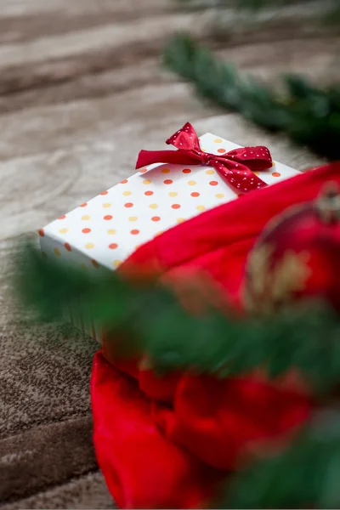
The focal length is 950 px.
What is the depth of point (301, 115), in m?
0.382
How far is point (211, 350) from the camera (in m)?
0.339
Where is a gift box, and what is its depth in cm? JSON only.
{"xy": [156, 202], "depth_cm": 65.6}
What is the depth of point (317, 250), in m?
0.443
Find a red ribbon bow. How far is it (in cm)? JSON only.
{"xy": [223, 163], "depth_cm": 68.5}
